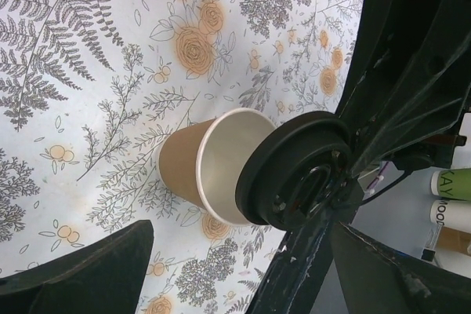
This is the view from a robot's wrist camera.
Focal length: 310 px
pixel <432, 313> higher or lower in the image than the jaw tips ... Lower.
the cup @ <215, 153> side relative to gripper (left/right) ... Left.
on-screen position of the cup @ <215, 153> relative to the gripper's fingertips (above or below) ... Above.
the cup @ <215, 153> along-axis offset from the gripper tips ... 136 mm.
